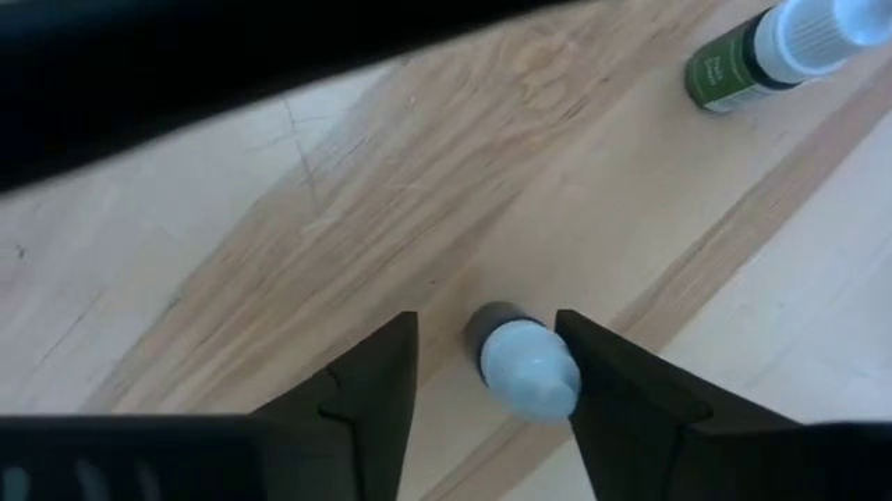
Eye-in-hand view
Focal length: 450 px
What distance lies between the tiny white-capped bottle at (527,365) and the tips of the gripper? About 24 mm
